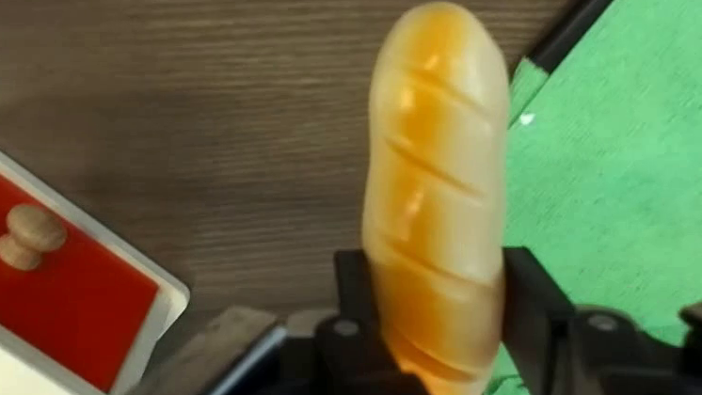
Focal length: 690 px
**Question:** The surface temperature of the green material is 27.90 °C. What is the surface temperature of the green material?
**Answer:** 27.90 °C

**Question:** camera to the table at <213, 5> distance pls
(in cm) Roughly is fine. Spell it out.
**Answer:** Thirty centimetres.

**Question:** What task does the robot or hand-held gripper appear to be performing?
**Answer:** It appears to be picking up or moving an object over a table.

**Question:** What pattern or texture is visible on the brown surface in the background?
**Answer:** The brown surface has a streaked, wood-grain pattern.

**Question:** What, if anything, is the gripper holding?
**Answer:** The gripper appears to be holding an elongated, bread-shaped object that looks like a toy baguette.

